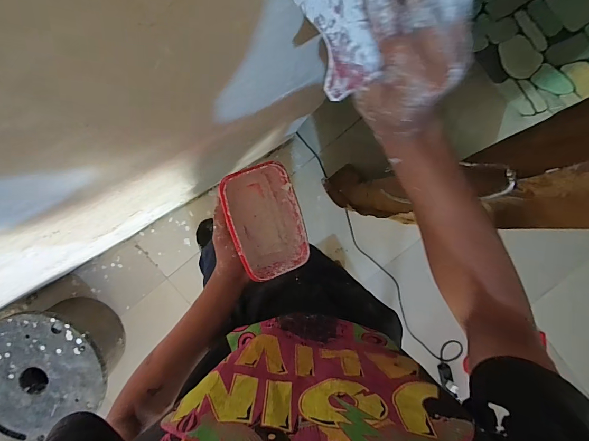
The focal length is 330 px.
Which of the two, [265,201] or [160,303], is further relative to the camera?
[160,303]

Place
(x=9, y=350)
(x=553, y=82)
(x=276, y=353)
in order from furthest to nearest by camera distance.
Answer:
(x=553, y=82) > (x=9, y=350) > (x=276, y=353)

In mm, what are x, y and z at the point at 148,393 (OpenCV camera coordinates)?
(-196, 232, 429)

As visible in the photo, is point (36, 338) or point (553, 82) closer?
point (36, 338)

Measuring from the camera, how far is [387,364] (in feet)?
1.228

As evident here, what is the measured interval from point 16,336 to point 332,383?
1.263 metres

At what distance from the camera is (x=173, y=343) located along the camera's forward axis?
0.459 m

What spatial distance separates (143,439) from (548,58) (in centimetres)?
161.1

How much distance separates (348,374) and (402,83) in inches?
11.10

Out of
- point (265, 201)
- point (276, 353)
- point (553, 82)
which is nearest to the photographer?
point (276, 353)

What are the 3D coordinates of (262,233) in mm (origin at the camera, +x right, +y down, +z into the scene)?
(-54, 21, 544)

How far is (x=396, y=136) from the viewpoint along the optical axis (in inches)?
12.28

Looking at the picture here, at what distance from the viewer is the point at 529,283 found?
85.34 inches

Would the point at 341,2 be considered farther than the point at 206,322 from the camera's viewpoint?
No

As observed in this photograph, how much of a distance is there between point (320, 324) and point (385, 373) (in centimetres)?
11.1

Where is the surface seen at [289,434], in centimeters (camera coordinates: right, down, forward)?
(-0.5, 16.8, 26.1)

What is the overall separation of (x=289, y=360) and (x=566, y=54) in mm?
1426

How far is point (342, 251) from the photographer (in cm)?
157.1

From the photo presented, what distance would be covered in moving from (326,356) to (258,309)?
0.578ft

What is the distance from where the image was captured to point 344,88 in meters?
0.248

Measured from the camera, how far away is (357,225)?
1.538 metres

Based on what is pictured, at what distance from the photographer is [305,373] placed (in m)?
0.356

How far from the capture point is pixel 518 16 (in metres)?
1.212
